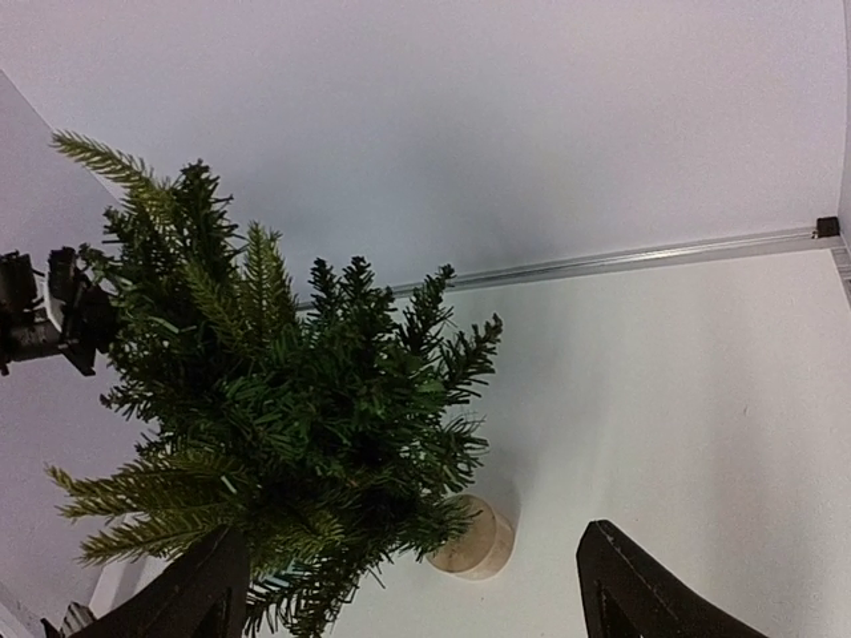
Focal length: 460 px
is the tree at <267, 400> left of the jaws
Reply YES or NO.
YES
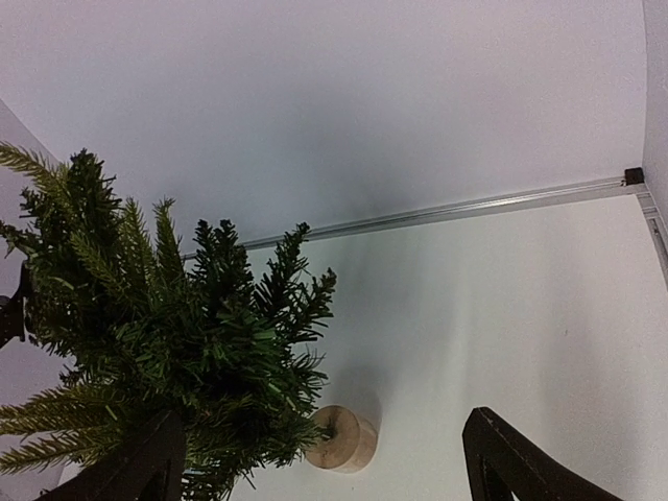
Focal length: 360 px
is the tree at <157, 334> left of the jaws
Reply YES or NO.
YES
